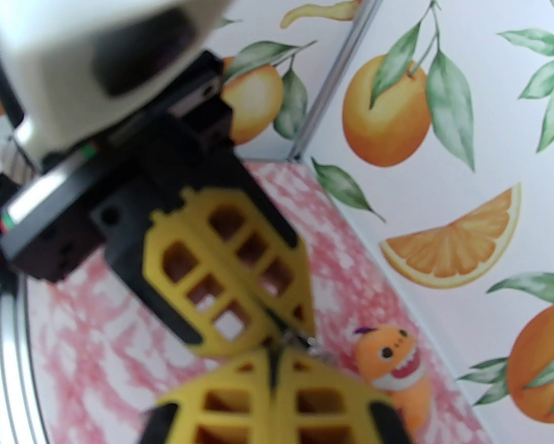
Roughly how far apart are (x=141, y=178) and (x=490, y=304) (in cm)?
67.2

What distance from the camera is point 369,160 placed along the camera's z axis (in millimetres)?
809

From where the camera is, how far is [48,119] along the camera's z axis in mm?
43

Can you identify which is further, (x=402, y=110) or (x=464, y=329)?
(x=402, y=110)

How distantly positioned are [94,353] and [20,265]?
0.398 metres

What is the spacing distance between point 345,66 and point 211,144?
810 mm

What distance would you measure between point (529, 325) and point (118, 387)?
0.683 metres

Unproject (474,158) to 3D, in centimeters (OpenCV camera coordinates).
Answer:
(38.3, -11.6, 57.9)

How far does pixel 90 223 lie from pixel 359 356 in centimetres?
49.9

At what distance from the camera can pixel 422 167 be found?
26.93 inches

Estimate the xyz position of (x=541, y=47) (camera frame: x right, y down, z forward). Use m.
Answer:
(0.487, -0.303, 0.411)

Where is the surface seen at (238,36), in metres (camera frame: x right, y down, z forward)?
(-0.085, -0.407, 0.682)

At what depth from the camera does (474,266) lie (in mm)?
591

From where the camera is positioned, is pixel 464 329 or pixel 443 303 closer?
pixel 464 329

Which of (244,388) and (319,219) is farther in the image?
(319,219)

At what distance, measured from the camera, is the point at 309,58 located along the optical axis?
80.2cm

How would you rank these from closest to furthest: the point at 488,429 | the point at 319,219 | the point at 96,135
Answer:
1. the point at 96,135
2. the point at 488,429
3. the point at 319,219

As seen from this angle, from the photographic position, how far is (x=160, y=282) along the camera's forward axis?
0.292ft

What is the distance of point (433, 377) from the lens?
0.580 metres

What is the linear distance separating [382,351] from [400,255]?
312mm

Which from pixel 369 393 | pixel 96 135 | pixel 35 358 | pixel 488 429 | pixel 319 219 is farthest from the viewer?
pixel 319 219

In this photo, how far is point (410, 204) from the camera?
71.7cm

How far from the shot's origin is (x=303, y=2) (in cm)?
67.1
